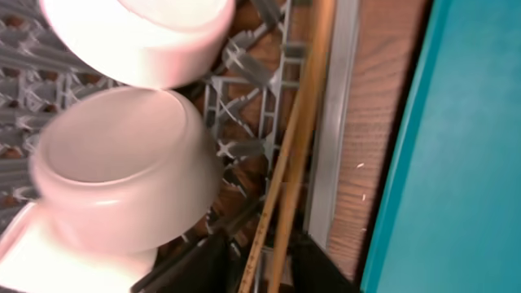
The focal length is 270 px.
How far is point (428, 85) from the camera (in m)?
0.20
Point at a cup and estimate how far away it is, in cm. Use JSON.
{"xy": [125, 165], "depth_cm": 14.0}
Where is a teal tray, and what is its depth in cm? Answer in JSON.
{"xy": [445, 248], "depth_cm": 20.7}
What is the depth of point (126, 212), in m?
0.14
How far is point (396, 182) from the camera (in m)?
0.21
